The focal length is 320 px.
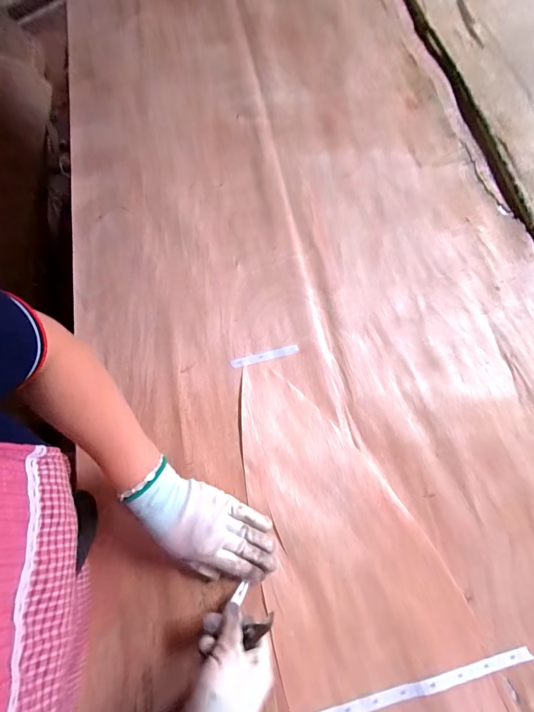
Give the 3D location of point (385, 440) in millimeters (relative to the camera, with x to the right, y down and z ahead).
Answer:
(163, 115, 444)

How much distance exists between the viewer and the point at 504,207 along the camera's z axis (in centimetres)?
56.6

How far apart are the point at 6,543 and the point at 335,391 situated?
378 millimetres

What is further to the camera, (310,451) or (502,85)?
(502,85)

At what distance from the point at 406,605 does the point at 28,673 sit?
381 mm

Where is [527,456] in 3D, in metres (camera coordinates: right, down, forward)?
(0.353, 0.136, 0.437)

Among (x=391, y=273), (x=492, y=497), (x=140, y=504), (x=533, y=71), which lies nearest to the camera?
(x=140, y=504)

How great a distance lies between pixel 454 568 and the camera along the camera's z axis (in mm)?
402

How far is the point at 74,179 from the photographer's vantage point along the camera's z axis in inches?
27.97

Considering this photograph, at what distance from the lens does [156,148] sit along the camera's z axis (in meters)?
0.64

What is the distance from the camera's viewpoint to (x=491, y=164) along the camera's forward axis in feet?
1.94

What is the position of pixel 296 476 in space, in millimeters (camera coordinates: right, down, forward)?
(39, 160, 430)

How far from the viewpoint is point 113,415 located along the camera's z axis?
370mm

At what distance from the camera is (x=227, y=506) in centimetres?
40.3

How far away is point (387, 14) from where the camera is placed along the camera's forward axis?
0.69 meters

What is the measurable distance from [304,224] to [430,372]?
31.4cm

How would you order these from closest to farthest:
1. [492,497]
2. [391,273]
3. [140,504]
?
[140,504] → [492,497] → [391,273]

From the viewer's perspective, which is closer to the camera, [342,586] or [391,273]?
[342,586]

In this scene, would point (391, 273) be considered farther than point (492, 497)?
Yes

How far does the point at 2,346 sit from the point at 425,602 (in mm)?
533

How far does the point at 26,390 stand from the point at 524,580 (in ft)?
2.01

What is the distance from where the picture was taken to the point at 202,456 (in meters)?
0.45

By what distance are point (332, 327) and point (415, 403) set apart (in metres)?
0.16
